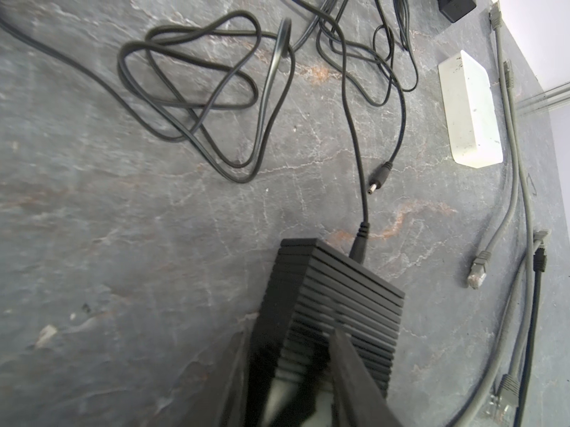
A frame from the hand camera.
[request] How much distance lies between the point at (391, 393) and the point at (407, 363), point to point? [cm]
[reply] Somewhere around 2.3 cm.
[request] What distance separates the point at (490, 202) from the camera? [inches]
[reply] I'd estimate 11.3 in.
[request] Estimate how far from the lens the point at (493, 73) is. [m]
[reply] The depth is 0.366 m.
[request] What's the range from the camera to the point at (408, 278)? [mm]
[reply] About 179 mm from the camera.
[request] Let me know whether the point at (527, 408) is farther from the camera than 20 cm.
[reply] yes
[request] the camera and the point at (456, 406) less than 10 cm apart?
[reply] no
